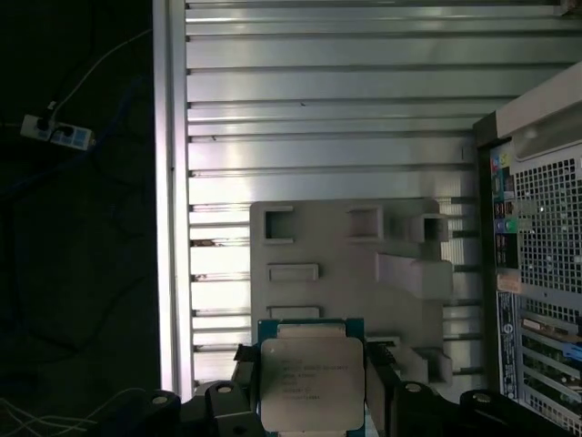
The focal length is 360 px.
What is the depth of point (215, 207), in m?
0.415
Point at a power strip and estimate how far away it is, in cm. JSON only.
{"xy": [82, 137], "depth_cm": 120.3}
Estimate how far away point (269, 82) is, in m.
0.418
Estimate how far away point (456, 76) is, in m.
0.424
